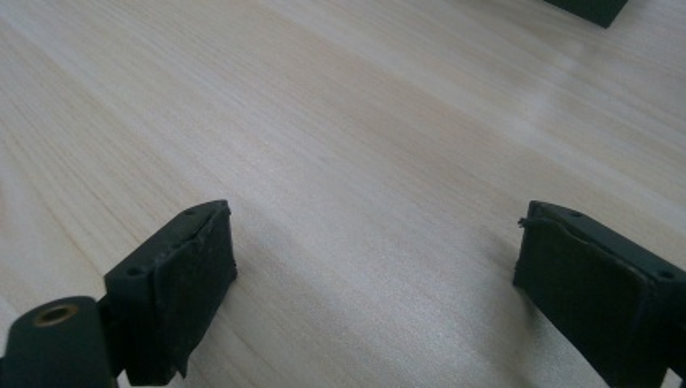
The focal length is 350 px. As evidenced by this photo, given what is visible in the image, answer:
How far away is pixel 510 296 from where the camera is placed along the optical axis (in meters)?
0.100

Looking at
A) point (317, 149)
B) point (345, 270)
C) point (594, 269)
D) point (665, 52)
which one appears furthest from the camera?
point (665, 52)

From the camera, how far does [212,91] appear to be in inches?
5.36

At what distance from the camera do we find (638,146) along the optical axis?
0.406 feet

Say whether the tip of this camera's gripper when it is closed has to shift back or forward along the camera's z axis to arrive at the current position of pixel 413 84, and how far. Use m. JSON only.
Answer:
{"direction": "forward", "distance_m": 0.025}

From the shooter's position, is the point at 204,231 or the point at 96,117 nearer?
the point at 204,231

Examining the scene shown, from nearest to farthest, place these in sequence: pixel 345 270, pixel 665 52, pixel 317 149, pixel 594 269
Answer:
pixel 594 269, pixel 345 270, pixel 317 149, pixel 665 52

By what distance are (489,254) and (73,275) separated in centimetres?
12.3

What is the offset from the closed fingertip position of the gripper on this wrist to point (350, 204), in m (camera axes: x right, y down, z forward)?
(-0.006, -0.003, 0.001)

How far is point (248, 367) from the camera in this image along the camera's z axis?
9.1cm

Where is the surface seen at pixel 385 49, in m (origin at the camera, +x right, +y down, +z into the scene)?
(0.018, -0.061, 0.147)

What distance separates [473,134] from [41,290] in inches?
5.69

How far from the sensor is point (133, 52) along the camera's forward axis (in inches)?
5.77

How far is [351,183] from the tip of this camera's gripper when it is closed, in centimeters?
1.2

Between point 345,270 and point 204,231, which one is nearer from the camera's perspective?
point 204,231

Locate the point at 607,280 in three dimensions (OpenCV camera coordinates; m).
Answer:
(0.045, 0.015, 0.059)

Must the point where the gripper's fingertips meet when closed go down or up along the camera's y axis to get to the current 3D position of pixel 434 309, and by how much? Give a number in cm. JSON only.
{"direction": "down", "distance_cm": 2.6}

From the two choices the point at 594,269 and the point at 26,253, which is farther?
the point at 26,253

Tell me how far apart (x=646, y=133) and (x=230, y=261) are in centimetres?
14.9

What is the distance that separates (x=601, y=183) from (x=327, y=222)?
0.092 meters

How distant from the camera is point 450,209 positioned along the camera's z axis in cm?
11.3

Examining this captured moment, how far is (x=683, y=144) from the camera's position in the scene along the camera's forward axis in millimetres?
123

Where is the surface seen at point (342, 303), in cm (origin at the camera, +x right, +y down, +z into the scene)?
(0.0, 3.1, 9.9)

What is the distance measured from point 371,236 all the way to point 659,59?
14.4 cm

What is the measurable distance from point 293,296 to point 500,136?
0.297 feet

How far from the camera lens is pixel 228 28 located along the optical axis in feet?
0.504

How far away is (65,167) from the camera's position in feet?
0.393
